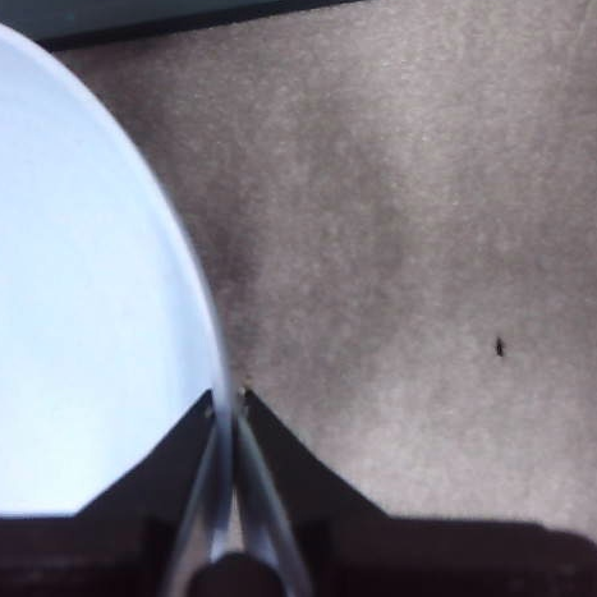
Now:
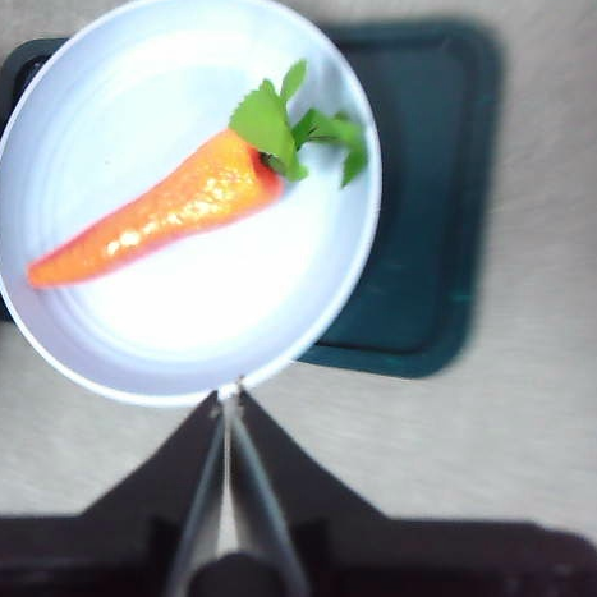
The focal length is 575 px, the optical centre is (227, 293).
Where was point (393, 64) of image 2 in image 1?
out of view
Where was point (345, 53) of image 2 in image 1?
out of view
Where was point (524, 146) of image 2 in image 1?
out of view
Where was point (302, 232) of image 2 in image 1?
out of view
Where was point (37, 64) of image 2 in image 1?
out of view
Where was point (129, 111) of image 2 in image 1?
out of view
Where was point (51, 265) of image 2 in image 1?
out of view
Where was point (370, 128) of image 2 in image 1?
out of view
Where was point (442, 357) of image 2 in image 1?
out of view
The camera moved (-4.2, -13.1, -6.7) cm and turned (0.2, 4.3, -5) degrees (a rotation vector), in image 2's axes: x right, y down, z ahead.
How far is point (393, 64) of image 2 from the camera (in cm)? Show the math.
Same point in image 1: out of view, so can't triangulate
Depth by eye ≈ 26.8 cm
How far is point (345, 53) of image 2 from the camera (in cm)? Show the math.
Same point in image 1: out of view, so can't triangulate
Depth by eye ≈ 27.5 cm
